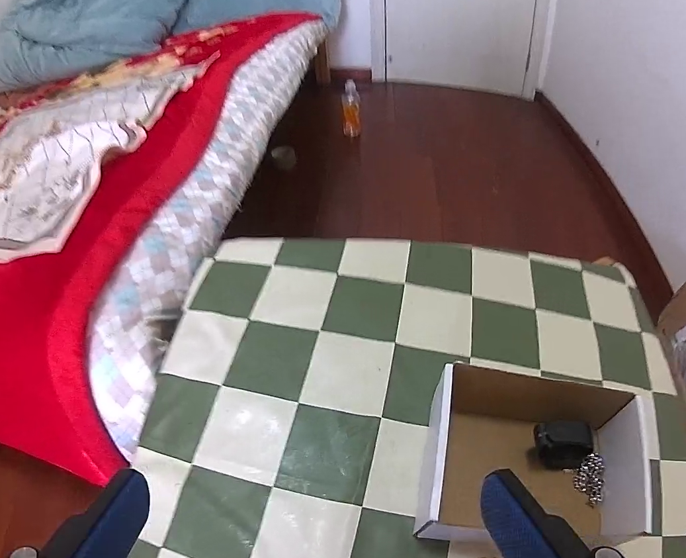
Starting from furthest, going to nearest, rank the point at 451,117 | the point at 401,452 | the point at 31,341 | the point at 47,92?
1. the point at 451,117
2. the point at 47,92
3. the point at 31,341
4. the point at 401,452

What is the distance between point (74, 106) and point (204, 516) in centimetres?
119.2

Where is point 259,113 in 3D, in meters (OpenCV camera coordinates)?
(-0.166, -0.355, 0.796)

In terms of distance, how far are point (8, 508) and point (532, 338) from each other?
3.571ft

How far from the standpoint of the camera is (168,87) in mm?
806

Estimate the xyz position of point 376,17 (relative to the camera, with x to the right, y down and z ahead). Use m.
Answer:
(0.199, -1.387, 1.808)

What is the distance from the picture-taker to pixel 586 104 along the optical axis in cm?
147.2

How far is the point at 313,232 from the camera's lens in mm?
1177

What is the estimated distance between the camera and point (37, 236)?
1.434 feet

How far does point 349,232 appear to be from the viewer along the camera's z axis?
1174 mm

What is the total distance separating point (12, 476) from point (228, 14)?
1876mm

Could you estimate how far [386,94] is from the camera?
6.347 feet

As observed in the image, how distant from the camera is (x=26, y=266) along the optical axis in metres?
0.393

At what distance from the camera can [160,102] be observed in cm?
72.2

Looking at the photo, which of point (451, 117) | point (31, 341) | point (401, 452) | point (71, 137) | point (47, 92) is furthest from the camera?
point (451, 117)

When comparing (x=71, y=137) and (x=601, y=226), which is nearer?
(x=71, y=137)

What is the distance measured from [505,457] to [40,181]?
2.766 ft

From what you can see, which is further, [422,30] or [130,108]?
[422,30]

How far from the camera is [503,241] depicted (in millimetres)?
1156

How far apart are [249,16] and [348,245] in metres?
1.559

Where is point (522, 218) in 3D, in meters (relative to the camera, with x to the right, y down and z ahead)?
(0.587, -0.218, 1.239)

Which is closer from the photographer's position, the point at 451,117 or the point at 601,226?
the point at 601,226

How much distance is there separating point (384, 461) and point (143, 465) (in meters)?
0.211
